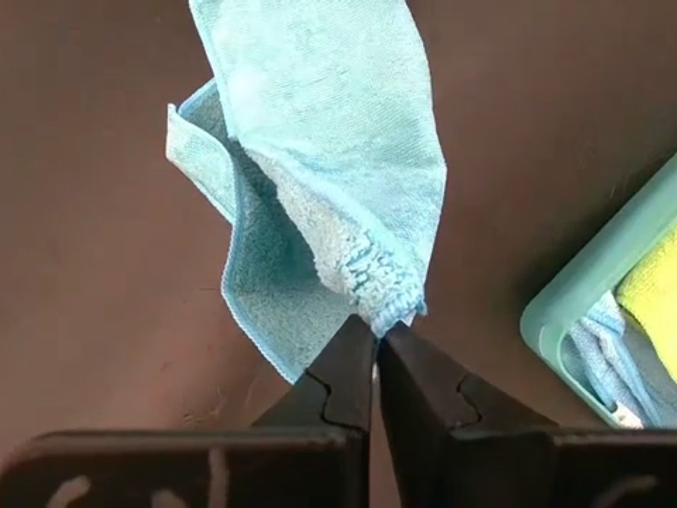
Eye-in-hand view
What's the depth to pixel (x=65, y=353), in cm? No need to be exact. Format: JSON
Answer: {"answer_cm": 28}
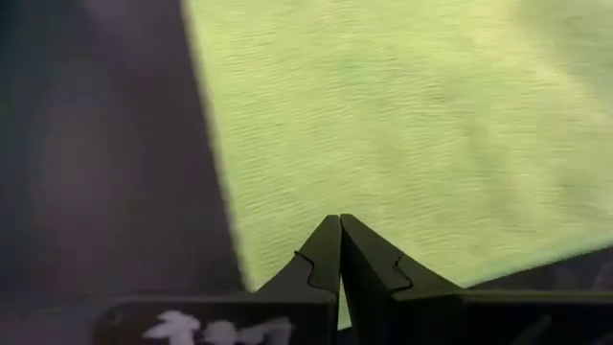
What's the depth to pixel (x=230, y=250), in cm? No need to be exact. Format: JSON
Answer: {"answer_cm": 13}
